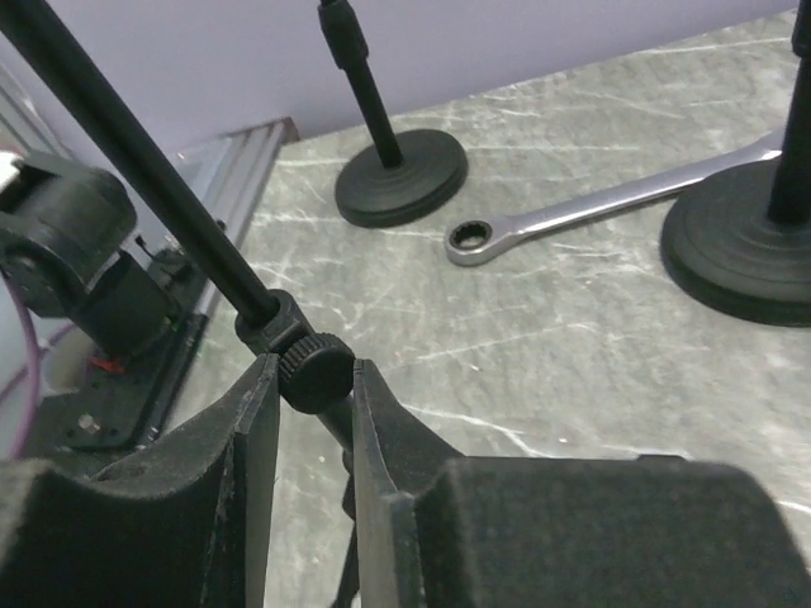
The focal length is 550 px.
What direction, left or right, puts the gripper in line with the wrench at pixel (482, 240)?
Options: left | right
right
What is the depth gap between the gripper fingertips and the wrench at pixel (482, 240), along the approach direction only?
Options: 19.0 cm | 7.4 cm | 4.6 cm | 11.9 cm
19.0 cm
